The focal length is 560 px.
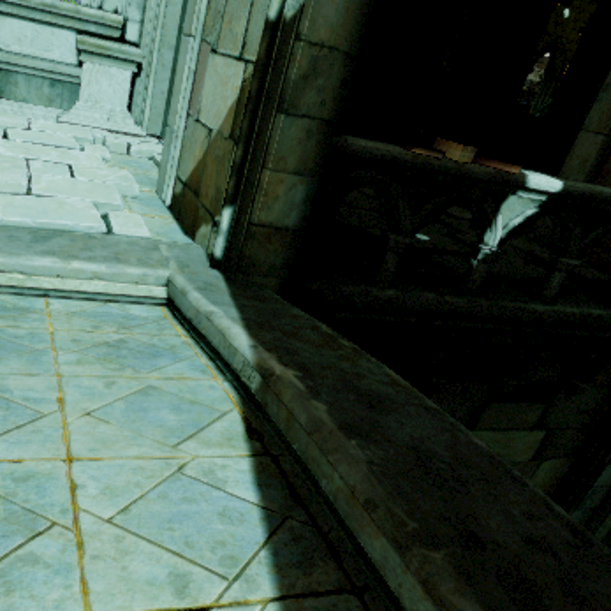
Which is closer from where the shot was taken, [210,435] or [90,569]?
[90,569]

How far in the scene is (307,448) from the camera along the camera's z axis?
7.54ft

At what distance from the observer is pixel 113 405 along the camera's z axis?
8.66 feet

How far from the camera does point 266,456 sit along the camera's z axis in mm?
2570

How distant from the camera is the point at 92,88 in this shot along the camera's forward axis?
8415mm

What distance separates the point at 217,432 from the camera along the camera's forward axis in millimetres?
2662

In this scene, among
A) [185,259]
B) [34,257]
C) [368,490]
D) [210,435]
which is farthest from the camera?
[185,259]

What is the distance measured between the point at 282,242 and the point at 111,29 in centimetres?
599

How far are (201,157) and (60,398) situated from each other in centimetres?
335

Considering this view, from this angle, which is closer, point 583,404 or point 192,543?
point 192,543

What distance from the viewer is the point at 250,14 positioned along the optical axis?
4.50 meters

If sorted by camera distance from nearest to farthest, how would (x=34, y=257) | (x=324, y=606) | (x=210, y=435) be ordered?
(x=324, y=606)
(x=210, y=435)
(x=34, y=257)

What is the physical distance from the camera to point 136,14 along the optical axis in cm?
867

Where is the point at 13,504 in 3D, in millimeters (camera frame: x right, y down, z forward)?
(-1036, 710, 1818)

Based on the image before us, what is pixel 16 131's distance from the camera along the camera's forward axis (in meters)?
7.06

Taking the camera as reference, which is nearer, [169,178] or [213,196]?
[213,196]

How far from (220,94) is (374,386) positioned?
3301 millimetres

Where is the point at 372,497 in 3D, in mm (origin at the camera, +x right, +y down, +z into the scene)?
(215, 657, 1949)

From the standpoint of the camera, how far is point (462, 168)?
5154mm

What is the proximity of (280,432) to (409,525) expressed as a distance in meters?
0.96

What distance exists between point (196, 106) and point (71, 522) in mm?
4695

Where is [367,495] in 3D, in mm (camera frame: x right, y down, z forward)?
(199, 656, 1959)

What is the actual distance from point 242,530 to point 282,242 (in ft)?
9.57
